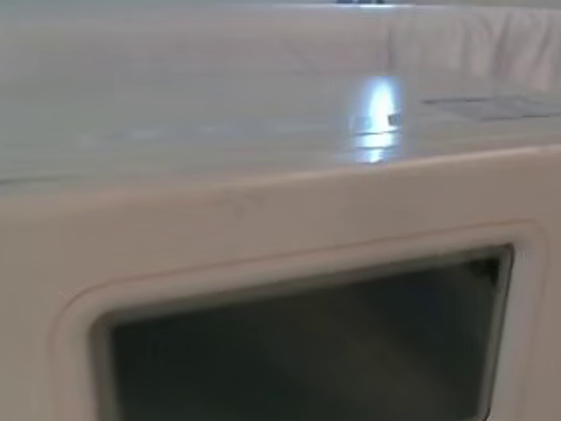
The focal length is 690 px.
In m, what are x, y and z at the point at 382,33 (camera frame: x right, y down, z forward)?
(0.098, -0.168, 0.662)

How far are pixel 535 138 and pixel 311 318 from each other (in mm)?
158

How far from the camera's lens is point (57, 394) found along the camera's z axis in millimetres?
282

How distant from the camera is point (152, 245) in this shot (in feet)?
0.92

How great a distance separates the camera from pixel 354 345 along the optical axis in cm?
34.8

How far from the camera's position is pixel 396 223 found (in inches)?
12.87

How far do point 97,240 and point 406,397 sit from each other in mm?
201

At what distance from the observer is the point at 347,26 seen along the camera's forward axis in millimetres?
648

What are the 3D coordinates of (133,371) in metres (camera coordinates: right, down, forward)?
(-0.063, 0.070, 0.298)

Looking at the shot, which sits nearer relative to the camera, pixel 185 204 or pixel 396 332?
pixel 185 204

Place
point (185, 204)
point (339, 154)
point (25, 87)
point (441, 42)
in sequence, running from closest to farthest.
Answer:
point (185, 204), point (339, 154), point (25, 87), point (441, 42)

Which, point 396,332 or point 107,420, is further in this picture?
point 396,332

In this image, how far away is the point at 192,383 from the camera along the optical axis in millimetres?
314

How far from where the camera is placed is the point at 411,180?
323 mm

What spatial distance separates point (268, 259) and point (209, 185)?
4.4cm

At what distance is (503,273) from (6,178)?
25.4cm

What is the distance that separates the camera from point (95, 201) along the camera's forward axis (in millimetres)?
267

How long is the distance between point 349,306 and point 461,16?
1.508 ft

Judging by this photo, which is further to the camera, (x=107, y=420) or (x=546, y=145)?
(x=546, y=145)

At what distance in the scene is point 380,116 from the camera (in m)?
0.41

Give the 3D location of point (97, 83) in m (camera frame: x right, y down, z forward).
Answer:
(-0.132, -0.092, 0.520)

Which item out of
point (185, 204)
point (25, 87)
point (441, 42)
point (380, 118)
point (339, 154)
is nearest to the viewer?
point (185, 204)

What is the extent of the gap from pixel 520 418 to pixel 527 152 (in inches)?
6.95
